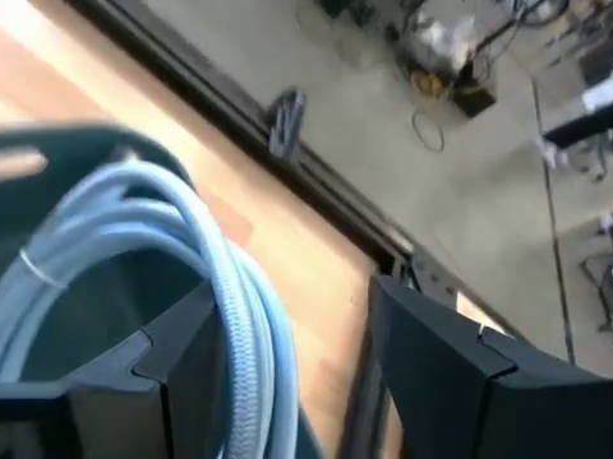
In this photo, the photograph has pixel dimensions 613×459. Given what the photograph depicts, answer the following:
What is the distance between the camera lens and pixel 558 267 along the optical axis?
293.1cm

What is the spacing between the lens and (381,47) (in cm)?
263.2

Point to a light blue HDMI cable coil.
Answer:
[119, 242]

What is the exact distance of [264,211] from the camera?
0.310m

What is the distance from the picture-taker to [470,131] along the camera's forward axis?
295.9 cm

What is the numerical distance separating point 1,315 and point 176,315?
0.362ft

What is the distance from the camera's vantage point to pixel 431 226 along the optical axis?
7.137 feet

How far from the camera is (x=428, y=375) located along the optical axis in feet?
0.276

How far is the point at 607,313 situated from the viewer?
3088mm

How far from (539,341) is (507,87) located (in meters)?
2.376

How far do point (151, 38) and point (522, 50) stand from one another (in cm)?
452.0

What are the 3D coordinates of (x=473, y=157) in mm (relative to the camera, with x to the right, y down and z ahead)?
(1079, -472, 2814)

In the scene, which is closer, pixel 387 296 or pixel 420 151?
pixel 387 296

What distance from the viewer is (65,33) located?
260mm

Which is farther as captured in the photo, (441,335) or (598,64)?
(598,64)

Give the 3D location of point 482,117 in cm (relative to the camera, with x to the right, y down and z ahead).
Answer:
(129.1, -82.9, 319.5)

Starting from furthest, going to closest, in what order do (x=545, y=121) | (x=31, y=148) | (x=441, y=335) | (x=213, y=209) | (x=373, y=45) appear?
(x=545, y=121) > (x=373, y=45) > (x=213, y=209) > (x=31, y=148) > (x=441, y=335)

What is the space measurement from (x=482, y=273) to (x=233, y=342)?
2.417 metres
